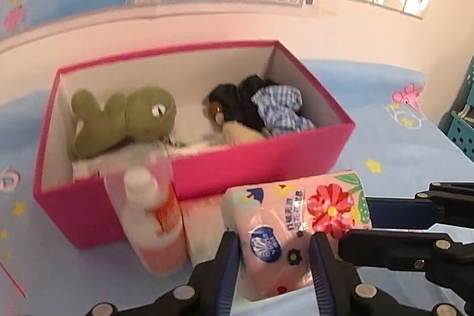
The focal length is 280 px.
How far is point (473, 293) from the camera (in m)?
0.07
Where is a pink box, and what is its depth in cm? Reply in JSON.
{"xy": [81, 208], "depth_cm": 16.7}
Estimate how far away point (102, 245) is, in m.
0.21
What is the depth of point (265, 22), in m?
0.36
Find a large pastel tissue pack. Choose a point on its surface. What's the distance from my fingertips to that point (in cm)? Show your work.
Where the fingertips would meet: at (273, 243), depth ~ 13.1 cm
Large pastel tissue pack: at (274, 220), depth ~ 12.0 cm
Ahead = object depth - fingertip depth = 12.0 - 13.1 = -1.1 cm
Right of the fingertips ~ 0.0 cm
Down from the fingertips ~ -1.3 cm
Distance = sqrt(ahead**2 + right**2 + down**2) = sqrt((-1.1)**2 + 0.0**2 + (-1.3)**2) = 1.7 cm
